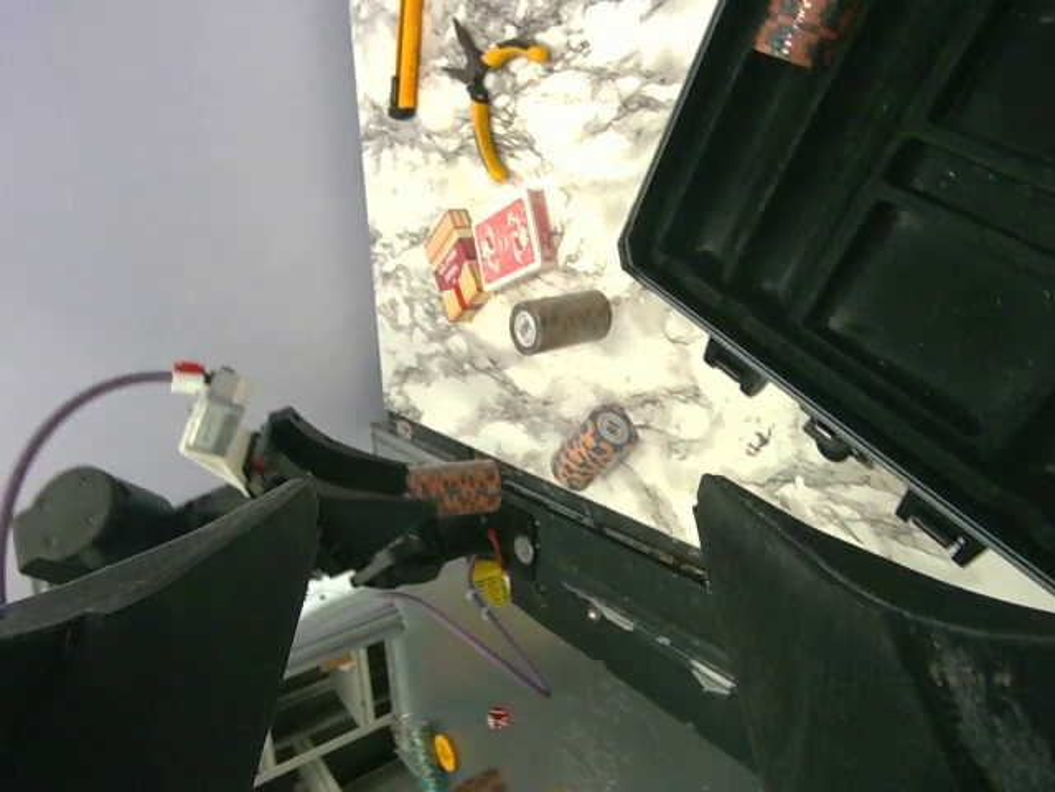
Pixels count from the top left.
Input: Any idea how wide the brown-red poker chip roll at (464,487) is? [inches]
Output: 1.6
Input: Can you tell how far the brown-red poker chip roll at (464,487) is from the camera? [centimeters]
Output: 48.2
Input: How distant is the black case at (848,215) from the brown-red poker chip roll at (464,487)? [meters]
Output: 0.309
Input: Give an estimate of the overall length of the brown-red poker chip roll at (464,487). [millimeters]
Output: 67
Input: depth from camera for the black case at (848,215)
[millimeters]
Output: 300
